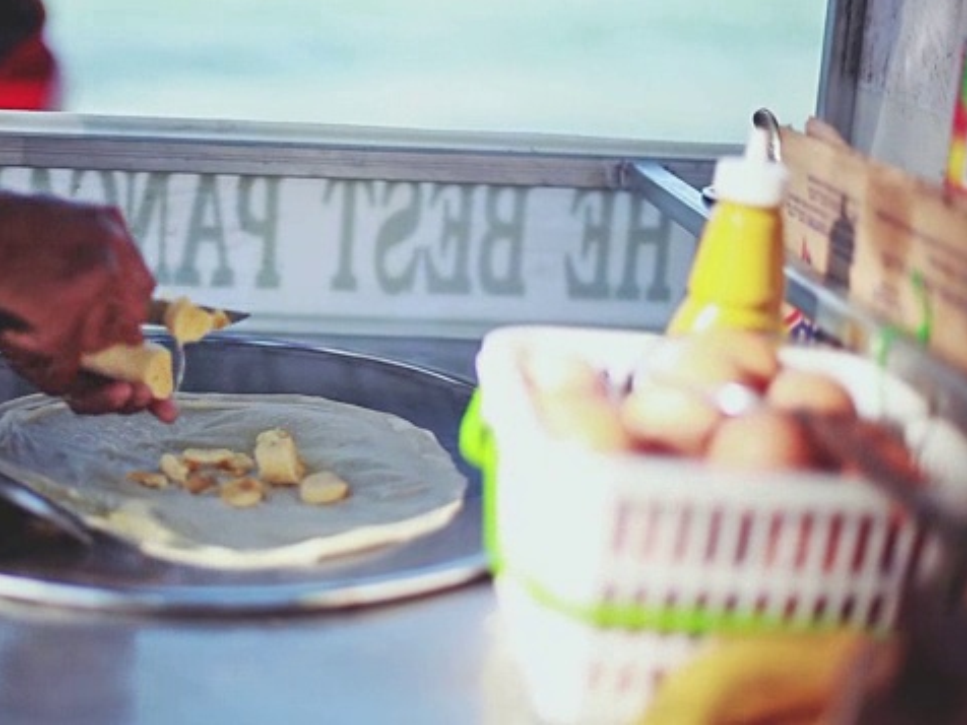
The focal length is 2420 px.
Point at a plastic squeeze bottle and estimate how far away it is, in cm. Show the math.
Location: (740, 248)
Endpoints: (724, 327), (762, 130)
Size in pixels = sqrt((762 - 724)^2 + (327 - 130)^2) = 201 px
Real size ≈ 12.1 cm
Depth = focal length * real size / size in pixels = 2420 * 12.1 / 201 = 145.7 cm
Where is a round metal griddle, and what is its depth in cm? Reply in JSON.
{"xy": [108, 567], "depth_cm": 148.8}
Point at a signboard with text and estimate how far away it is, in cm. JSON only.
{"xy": [364, 252], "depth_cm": 206.6}
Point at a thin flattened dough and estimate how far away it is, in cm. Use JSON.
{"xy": [208, 524], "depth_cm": 156.6}
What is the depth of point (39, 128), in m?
2.04
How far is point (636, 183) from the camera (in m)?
2.04
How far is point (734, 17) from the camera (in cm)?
221.8
